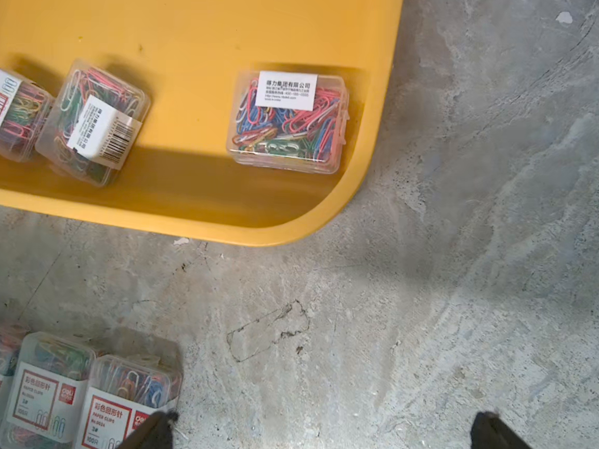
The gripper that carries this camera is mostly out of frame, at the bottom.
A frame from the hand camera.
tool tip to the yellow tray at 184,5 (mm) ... 281
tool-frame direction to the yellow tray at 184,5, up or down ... up
